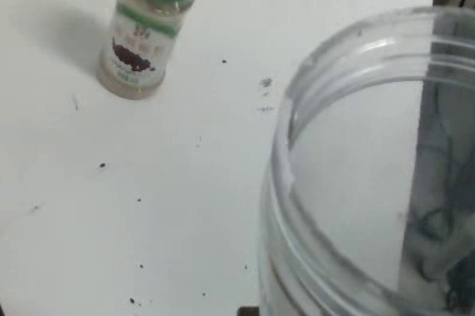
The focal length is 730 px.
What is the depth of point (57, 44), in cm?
42.2
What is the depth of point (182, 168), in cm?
41.7
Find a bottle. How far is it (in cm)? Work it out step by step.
Location: (154, 3)
Edge pixels: (112, 20), (175, 37)
Apparent span = √((175 − 112)² + (37 − 20)²) = 65 px
Actual span ≈ 3.3 cm
Depth = focal length × actual span ÷ apparent span = 730 × 3.3 ÷ 65 = 37.1 cm
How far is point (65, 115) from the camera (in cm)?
40.6
